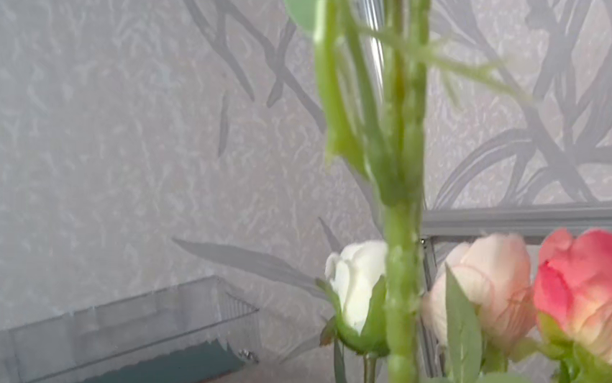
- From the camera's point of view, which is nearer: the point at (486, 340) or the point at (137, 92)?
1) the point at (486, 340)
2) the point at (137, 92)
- 1
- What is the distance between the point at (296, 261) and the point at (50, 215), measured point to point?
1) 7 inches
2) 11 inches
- 2
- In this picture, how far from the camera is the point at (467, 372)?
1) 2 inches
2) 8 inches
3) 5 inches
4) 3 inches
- 2
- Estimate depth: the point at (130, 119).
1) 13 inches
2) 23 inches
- 2
